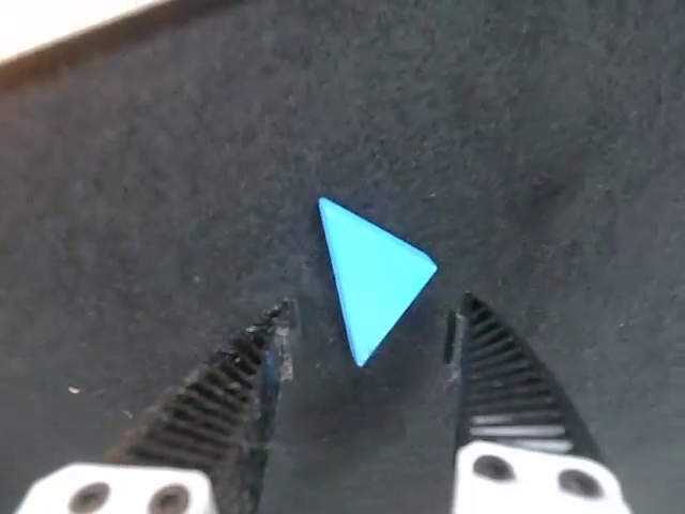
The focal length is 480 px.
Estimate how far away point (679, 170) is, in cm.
13.8
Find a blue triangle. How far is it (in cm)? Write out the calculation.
Pixel: (381, 272)
Opposite edges: (336, 283), (432, 261)
Apparent size = √((432 − 336)² + (283 − 261)²) = 98 px
Physical size ≈ 2.6 cm
Distance = focal length × physical size ÷ apparent size = 480 × 2.6 ÷ 98 = 12.7 cm
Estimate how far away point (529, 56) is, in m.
0.113
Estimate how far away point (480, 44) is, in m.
0.109
